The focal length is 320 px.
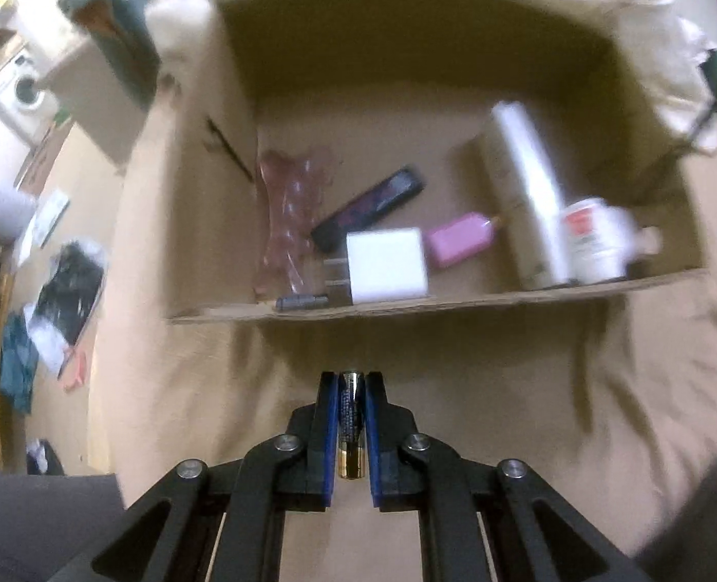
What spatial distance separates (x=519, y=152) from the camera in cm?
16.2

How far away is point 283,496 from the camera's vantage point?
64mm

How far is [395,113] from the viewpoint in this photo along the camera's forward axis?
205 millimetres

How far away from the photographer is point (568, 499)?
0.130 m

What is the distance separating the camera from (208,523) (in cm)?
5.5

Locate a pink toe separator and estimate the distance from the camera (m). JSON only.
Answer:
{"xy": [293, 226], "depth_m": 0.191}

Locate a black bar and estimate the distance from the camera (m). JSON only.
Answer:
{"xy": [370, 206], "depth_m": 0.186}

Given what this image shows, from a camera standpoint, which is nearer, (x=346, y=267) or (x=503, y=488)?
(x=503, y=488)

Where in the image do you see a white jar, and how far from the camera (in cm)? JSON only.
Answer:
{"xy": [593, 244], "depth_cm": 14.7}

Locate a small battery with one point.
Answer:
[301,302]

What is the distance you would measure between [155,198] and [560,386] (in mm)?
336

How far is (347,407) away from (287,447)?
1.36 inches

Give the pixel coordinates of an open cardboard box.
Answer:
[457,303]

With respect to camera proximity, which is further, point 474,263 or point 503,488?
point 474,263

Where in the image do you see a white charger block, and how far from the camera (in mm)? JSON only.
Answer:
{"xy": [388, 272], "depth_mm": 164}

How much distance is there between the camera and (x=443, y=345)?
0.565ft

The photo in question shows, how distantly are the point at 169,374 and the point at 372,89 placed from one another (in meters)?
0.250

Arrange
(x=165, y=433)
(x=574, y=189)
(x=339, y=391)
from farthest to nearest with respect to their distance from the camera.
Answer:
1. (x=574, y=189)
2. (x=165, y=433)
3. (x=339, y=391)

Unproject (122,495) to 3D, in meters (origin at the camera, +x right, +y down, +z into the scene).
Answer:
(-0.168, 0.145, 0.142)

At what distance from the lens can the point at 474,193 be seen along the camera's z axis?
7.72 inches

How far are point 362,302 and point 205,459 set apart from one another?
0.437 feet

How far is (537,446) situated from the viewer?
14.6 centimetres

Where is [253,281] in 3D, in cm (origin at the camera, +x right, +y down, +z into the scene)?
(-6.0, -0.6, 17.6)
